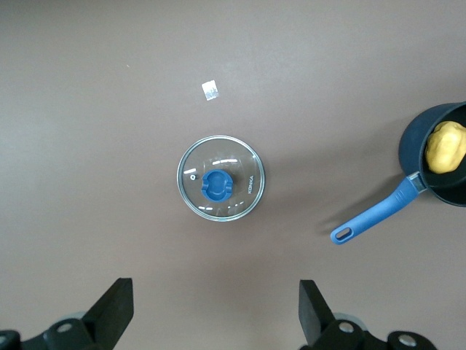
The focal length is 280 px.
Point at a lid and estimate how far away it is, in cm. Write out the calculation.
Pixel: (220, 187)
Opposite edges: (190, 147), (251, 208)
Size in pixels = √((251 − 190)² + (208 − 147)²) = 86 px
Real size ≈ 16.9 cm
Depth = focal length × real size ÷ size in pixels = 280 × 16.9 ÷ 86 = 55.0 cm
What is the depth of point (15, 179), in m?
0.587
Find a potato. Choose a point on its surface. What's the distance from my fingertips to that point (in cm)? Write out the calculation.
Where the fingertips would meet: at (217, 285), depth ≈ 16.4 cm
Potato: at (445, 148), depth ≈ 44.9 cm
Forward = object depth − fingertip depth = 44.9 − 16.4 = 28.5 cm
Right of the fingertips ≈ 34.9 cm
Down from the fingertips ≈ -11.0 cm
Distance = √(forward² + right² + down²) = √(28.5² + 34.9² + (-11.0)²) = 46.4 cm
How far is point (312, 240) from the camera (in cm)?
56.8
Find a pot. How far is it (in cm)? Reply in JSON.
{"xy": [415, 146], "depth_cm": 45.4}
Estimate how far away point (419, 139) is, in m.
0.446
